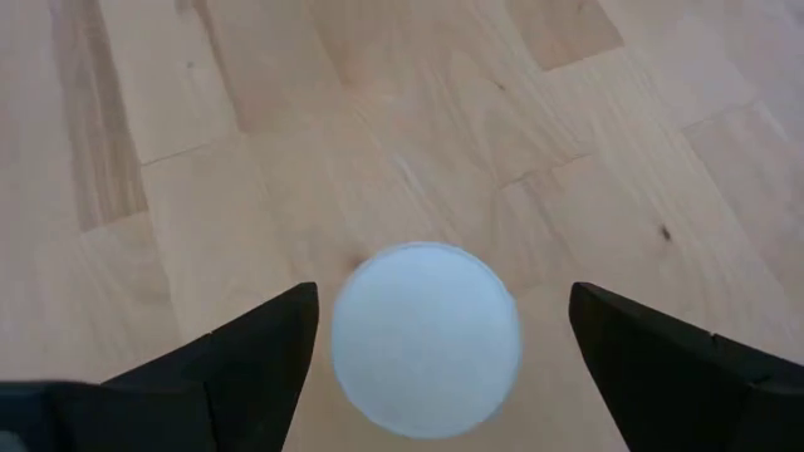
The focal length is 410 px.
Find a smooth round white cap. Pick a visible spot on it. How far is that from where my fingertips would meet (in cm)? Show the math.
Where the fingertips would meet: pixel (442, 298), depth ≈ 10.9 cm
Smooth round white cap: pixel (425, 322), depth ≈ 9.4 cm
Ahead = object depth − fingertip depth = 9.4 − 10.9 = -1.5 cm
Right of the fingertips ≈ -0.5 cm
Down from the fingertips ≈ 0.3 cm
Straight-line distance = √(ahead² + right² + down²) = √((-1.5)² + (-0.5)² + 0.3²) = 1.6 cm
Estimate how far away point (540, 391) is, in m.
0.152
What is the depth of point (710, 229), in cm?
17.6
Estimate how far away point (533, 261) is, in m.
0.168
